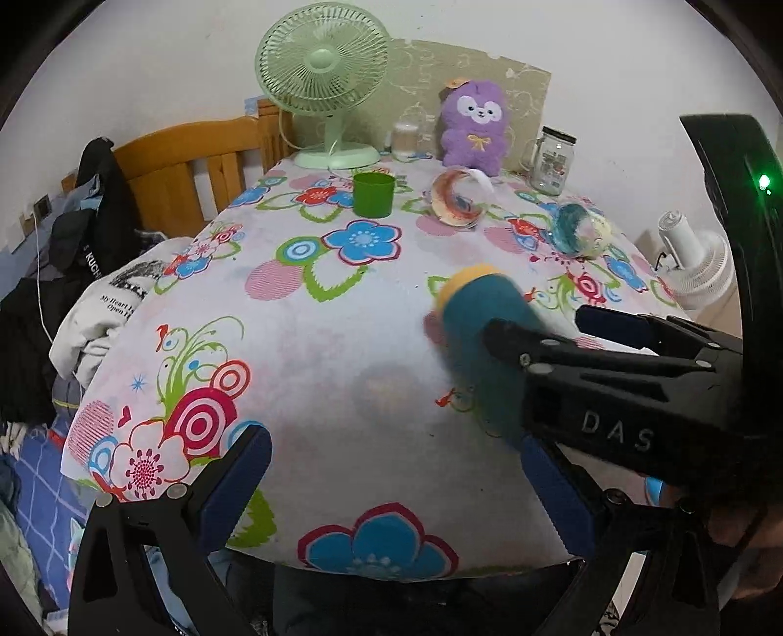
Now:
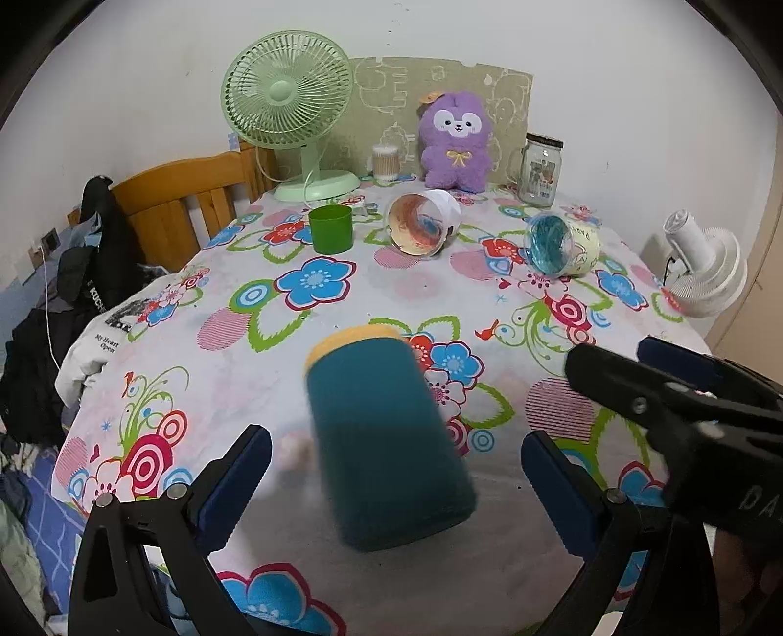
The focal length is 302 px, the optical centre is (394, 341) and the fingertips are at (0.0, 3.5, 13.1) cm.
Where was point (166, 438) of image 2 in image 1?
[224, 390]
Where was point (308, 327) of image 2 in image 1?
[368, 281]
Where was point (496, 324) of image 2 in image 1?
[534, 290]
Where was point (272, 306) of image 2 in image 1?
[326, 261]
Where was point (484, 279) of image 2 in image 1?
[516, 252]
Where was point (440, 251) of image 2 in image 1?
[476, 224]
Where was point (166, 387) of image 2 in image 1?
[215, 337]
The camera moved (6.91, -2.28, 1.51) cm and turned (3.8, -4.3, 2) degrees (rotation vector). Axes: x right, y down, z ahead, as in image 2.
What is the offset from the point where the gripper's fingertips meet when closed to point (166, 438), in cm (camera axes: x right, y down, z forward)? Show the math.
Same point in image 1: (224, 390)
Lens distortion: too large to triangulate
Estimated depth: about 16.5 cm
Right of the camera: about -16.7 cm
Down from the camera: about 7.1 cm
From the fingertips = (right, down, depth) - fingertips = (-16.7, 7.1, 16.5) - (0.0, 3.5, 13.1) = (-16.7, 3.6, 3.4) cm
Between the fingers? no
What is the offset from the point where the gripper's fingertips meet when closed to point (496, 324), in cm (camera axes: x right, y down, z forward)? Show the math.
Same point in image 1: (534, 290)
Lens distortion: too large to triangulate
Estimated depth: about 24.9 cm
Right of the camera: about 8.8 cm
Down from the camera: about -1.5 cm
From the fingertips = (right, down, depth) - fingertips = (8.8, -1.5, 24.9) - (0.0, 3.5, 13.1) = (8.8, -5.0, 11.8) cm
Between the fingers? no
